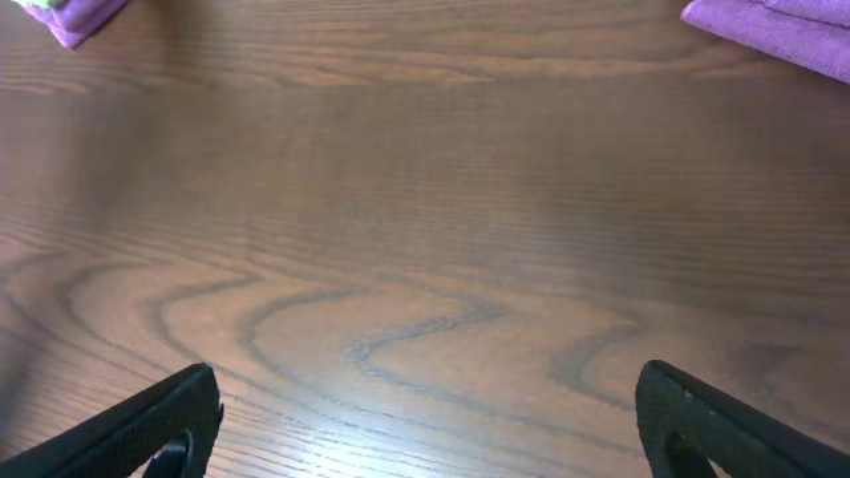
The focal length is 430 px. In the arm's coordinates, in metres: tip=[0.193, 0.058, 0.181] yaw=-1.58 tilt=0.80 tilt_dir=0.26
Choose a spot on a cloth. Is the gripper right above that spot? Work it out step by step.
Cloth: pixel (806, 41)
Going straight down, the gripper lands at: (504, 391)
Offset right in the picture ≈ 0.199 m
Offset up in the picture ≈ 0.205 m
Picture right, in the arm's axes = (cos(yaw), sin(yaw)) = (cos(-1.58), sin(-1.58)) = (-0.009, -1.000)
Picture up, in the arm's axes = (-sin(yaw), cos(yaw)) = (1.000, -0.009)
Move = offset right * picture right + offset up * picture up = 0.199 * (-0.009, -1.000) + 0.205 * (1.000, -0.009) = (0.203, -0.201) m
Goal = tip + move = (0.193, 0.058) + (0.203, -0.201) = (0.396, -0.143) m
Length of the move = sqrt(0.203^2 + (-0.201)^2) = 0.286 m
Lined up (within 0.02 m)? 0.286 >= 0.02, so no
